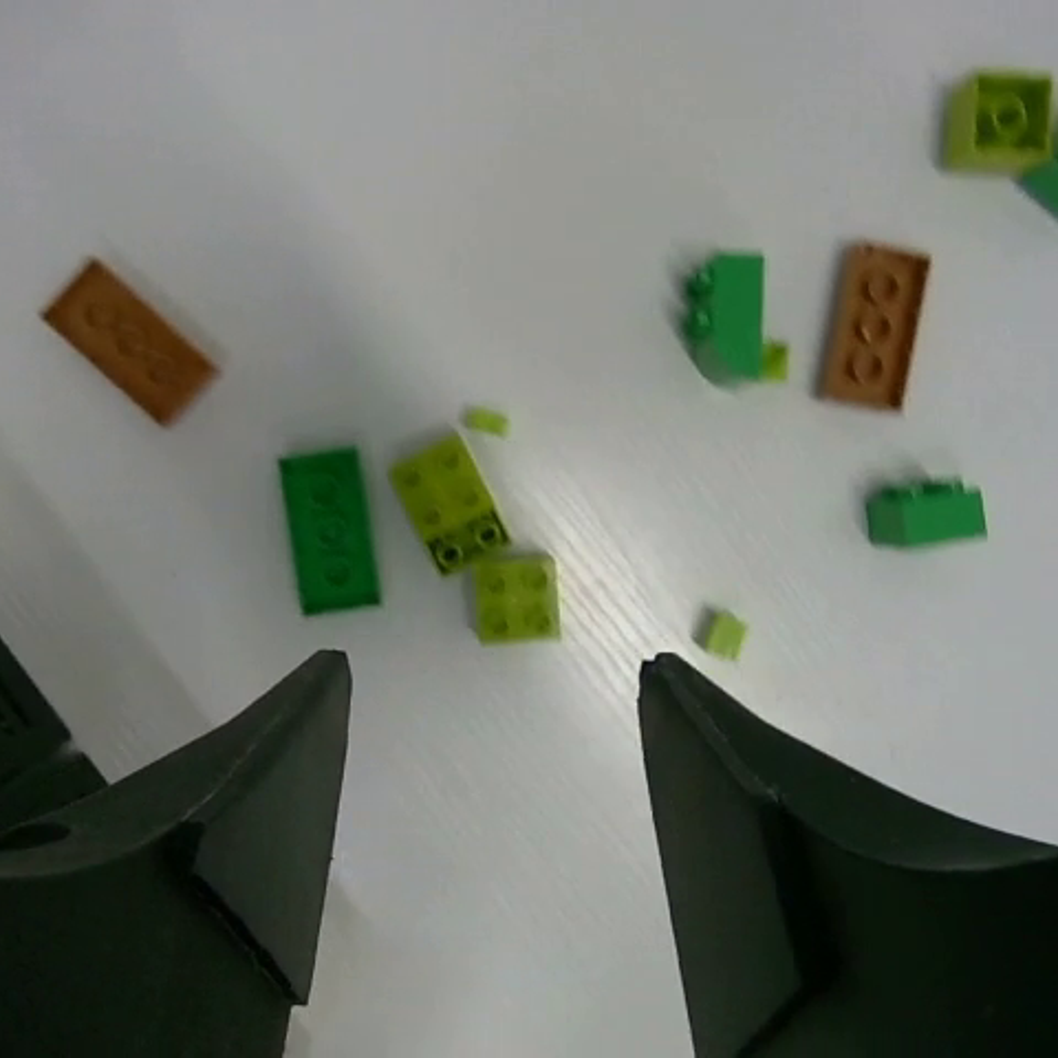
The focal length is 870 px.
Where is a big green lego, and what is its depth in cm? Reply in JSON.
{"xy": [325, 494], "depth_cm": 33.9}
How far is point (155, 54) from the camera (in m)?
0.34
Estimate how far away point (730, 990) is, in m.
0.09
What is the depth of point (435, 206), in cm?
34.4
